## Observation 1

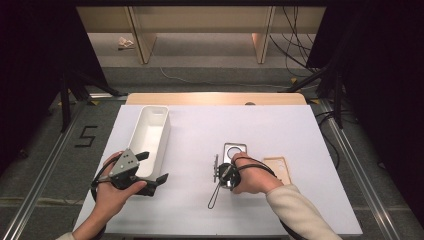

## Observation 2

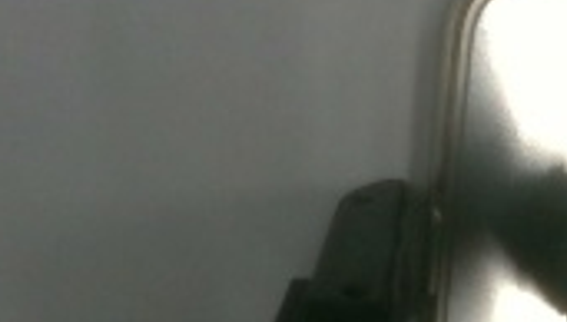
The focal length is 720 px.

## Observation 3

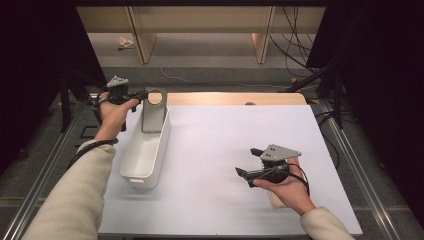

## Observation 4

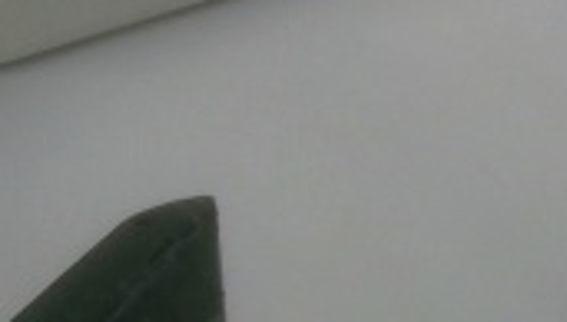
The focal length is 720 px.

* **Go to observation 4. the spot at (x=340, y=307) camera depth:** 8.7 inches
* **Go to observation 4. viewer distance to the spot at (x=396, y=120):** 11.1 inches
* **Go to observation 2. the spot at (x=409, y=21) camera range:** 4.0 inches
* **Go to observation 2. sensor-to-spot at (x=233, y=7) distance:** 4.1 inches
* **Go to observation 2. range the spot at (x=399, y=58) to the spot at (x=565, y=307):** 1.8 inches
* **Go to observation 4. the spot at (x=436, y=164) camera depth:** 10.3 inches
